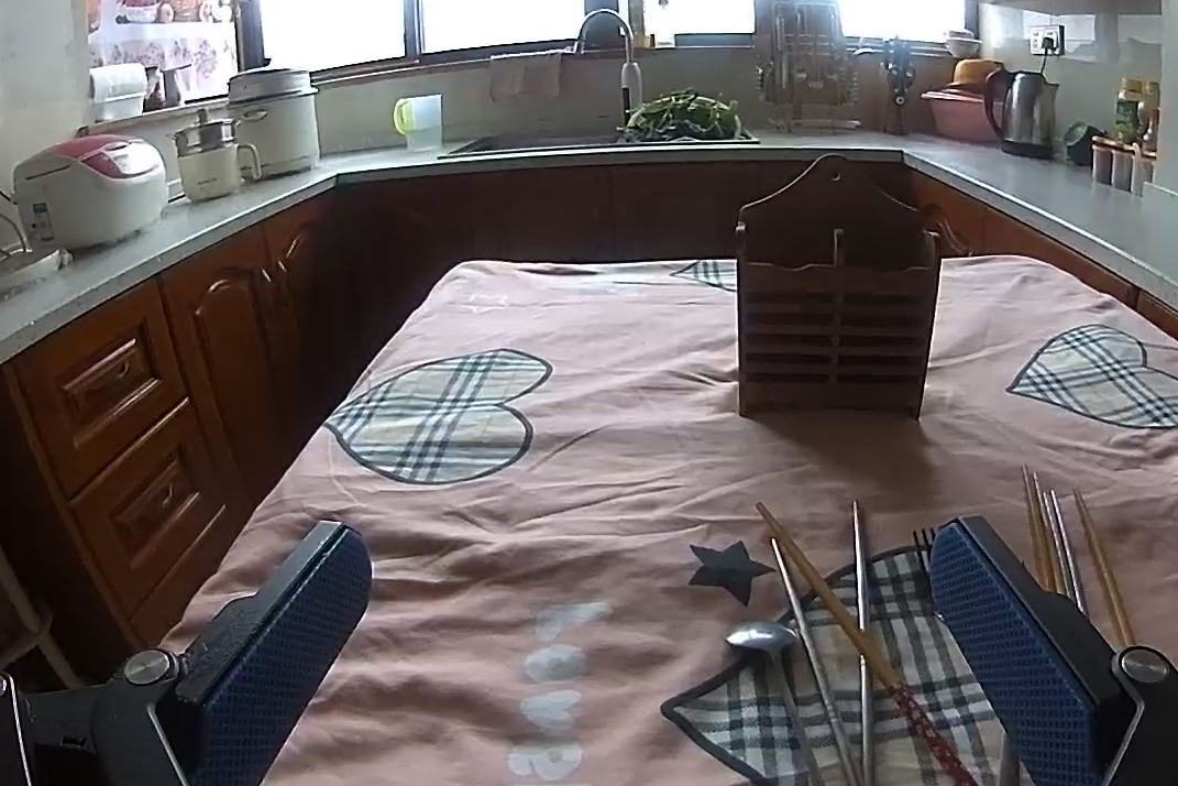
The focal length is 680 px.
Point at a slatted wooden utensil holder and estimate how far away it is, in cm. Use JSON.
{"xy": [840, 269], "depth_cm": 45.8}
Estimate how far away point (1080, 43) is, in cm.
145.5
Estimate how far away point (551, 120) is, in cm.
206.0
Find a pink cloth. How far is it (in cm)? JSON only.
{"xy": [516, 656], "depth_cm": 29.3}
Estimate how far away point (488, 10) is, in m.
2.158
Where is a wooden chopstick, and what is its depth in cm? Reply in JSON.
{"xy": [858, 636], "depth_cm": 29.2}
